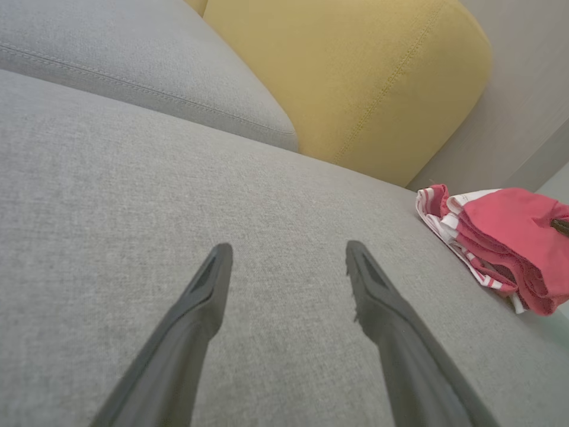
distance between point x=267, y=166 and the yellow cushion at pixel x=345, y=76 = 0.407 metres
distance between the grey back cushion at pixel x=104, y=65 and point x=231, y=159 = 0.266 metres
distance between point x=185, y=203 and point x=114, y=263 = 0.058 metres
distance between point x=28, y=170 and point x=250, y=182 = 0.131 metres
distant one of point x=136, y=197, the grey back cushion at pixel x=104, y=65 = The grey back cushion at pixel x=104, y=65
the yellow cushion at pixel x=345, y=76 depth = 0.578 metres
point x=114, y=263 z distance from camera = 0.118 metres
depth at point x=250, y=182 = 0.226 metres
